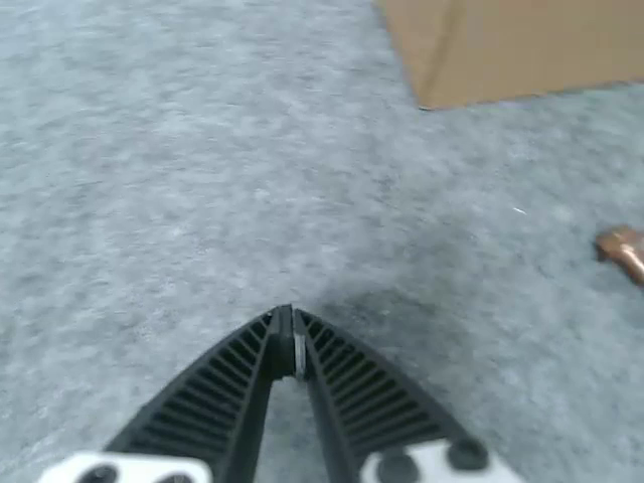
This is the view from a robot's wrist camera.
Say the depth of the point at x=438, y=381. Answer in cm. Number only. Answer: 17.1
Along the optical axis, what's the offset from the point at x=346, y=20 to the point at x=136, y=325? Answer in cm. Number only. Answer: -8.6
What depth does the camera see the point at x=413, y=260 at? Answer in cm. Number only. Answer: 19.3
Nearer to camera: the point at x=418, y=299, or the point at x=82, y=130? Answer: point at x=418, y=299
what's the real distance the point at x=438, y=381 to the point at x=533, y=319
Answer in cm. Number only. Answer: 4.9
